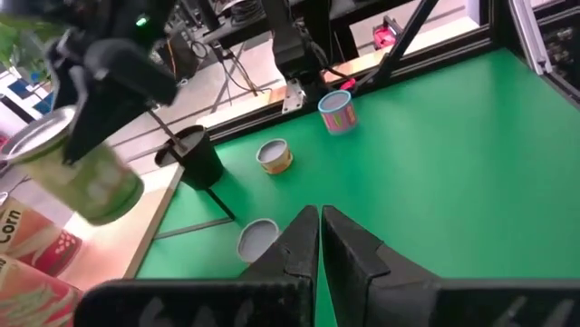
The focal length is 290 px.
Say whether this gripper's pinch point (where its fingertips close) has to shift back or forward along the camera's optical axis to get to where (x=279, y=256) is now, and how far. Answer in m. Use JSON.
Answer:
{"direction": "back", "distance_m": 0.043}

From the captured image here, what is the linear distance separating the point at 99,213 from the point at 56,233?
4.19 inches

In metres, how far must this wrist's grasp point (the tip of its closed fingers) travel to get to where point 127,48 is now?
0.195

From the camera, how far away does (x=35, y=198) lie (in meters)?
3.344

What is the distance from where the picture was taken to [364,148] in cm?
49.8

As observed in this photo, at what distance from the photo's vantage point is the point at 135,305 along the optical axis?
0.036 metres

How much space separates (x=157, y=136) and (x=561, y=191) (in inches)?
136.58

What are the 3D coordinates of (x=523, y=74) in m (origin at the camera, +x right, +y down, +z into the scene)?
(0.369, -0.146, 0.465)

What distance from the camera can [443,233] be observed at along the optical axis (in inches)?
13.35

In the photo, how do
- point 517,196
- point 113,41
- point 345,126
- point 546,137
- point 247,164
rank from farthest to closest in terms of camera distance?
point 247,164
point 345,126
point 546,137
point 517,196
point 113,41

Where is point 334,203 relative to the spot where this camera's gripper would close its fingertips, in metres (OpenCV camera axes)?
(0.053, 0.037, 0.332)

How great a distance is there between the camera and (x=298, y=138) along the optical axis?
1.982 feet

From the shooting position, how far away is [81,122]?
0.239 metres

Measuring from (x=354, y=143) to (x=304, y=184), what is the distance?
11.6 cm

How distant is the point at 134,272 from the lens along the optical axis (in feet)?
1.028

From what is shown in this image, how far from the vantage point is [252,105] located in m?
0.791

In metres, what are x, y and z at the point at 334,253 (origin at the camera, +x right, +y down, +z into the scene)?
(0.012, 0.024, 0.080)

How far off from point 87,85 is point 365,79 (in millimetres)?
498

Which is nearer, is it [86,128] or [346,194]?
[86,128]

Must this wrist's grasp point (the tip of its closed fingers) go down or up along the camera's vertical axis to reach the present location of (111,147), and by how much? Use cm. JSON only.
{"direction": "up", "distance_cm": 3.7}

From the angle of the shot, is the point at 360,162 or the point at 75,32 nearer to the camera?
the point at 75,32

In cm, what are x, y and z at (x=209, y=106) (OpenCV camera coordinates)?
(-90.6, -65.0, 321.0)

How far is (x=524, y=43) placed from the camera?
1.531ft

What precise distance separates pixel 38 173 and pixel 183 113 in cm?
338.9

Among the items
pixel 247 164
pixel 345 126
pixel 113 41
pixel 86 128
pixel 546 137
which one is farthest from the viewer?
pixel 247 164

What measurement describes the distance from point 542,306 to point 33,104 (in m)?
6.540

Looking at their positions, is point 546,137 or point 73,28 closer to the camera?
point 73,28
